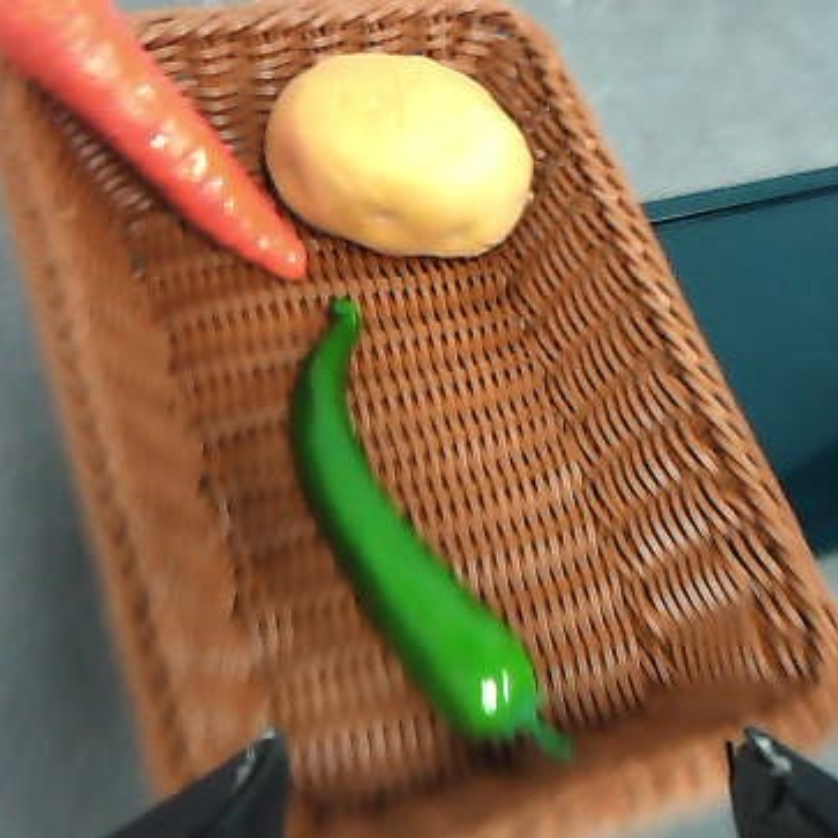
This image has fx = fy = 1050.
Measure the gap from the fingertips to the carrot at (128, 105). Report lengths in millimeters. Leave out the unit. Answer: 274
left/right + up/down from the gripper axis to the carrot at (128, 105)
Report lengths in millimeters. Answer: left: 117 and up: 88
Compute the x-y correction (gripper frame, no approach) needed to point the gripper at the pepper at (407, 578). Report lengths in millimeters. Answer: left: 31 and down: 43
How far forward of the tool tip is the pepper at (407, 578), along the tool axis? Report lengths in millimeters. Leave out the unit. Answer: 172
